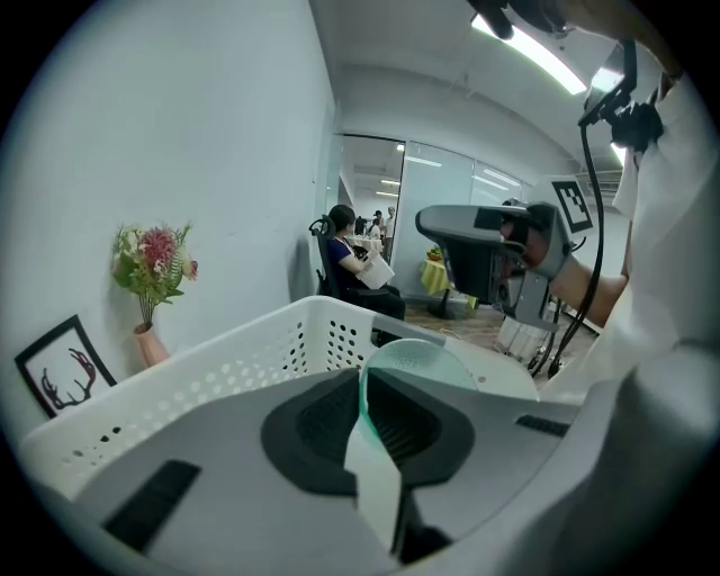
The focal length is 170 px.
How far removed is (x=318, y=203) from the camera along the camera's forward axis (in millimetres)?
1563

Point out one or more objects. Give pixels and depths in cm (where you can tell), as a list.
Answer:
- seated person (354, 266): 119.2 cm
- cup (421, 357)
- basket (259, 343): 15.3 cm

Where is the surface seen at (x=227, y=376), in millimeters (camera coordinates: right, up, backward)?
(-127, -84, -124)

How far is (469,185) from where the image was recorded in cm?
208.1

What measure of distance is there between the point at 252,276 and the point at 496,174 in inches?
137.12

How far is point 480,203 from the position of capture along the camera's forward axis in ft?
7.18

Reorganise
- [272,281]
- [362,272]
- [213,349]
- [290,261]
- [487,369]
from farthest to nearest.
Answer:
[362,272] > [290,261] > [272,281] > [487,369] > [213,349]

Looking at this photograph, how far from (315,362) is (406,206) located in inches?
96.39

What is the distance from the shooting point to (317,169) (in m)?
1.34

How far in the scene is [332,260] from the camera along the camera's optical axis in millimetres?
1142

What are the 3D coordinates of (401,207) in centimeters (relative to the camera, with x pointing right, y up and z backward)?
(55.0, 112.8, -222.0)

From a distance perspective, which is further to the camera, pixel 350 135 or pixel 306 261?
pixel 350 135

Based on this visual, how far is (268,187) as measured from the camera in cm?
67.4

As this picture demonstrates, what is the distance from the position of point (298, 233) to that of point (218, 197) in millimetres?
790

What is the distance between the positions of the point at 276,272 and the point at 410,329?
0.92 meters

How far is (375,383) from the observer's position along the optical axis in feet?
0.30

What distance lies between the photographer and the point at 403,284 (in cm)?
264.2

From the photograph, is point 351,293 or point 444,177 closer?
point 351,293
